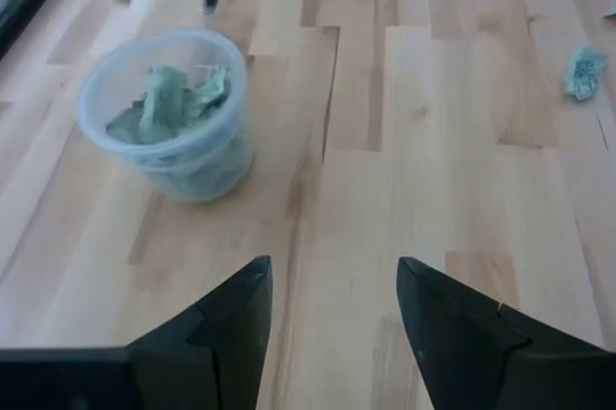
The TCP must translate sideways to align with the cup at (169, 112), by 9.4 cm left.
In the wrist camera image, the vertical offset of the cup at (169, 112) from the gripper's pointing line is 3.3 cm up.
The cup at (169, 112) lies ahead of the gripper tips, along the gripper axis, by 14.1 cm.
